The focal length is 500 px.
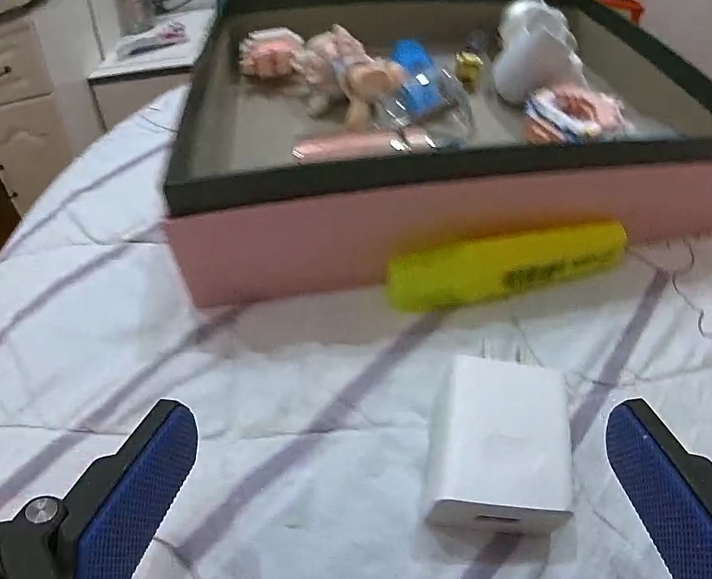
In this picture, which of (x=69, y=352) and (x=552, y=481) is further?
(x=69, y=352)

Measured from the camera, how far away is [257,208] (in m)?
0.160

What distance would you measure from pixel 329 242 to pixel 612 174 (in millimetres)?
112

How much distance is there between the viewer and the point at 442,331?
180 mm

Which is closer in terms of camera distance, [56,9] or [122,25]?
[56,9]

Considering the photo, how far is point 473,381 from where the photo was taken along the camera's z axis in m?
0.145

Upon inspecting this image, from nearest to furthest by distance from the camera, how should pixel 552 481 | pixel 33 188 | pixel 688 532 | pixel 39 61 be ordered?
1. pixel 688 532
2. pixel 552 481
3. pixel 39 61
4. pixel 33 188

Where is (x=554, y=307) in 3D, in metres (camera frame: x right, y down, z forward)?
(0.078, 0.008, 0.186)

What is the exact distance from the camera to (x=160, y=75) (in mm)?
1025

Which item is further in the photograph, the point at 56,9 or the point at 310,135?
the point at 56,9

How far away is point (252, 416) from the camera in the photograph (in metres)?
0.159

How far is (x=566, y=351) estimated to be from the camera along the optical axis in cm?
17.2

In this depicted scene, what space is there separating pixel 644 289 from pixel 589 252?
0.114 ft

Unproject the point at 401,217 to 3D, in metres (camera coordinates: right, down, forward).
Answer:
(0.016, -0.025, 0.172)

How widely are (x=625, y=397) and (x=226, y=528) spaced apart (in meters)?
0.140

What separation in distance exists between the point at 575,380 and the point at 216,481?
0.413ft

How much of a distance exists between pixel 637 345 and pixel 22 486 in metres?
0.233

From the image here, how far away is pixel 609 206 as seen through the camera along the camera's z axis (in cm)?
18.3

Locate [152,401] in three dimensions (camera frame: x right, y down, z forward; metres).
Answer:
(-0.072, 0.040, 0.162)

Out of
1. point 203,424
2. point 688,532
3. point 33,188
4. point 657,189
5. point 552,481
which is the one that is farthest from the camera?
point 33,188

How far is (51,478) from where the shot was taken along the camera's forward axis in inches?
5.46

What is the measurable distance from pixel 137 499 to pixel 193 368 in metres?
0.090

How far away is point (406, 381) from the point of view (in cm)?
16.6
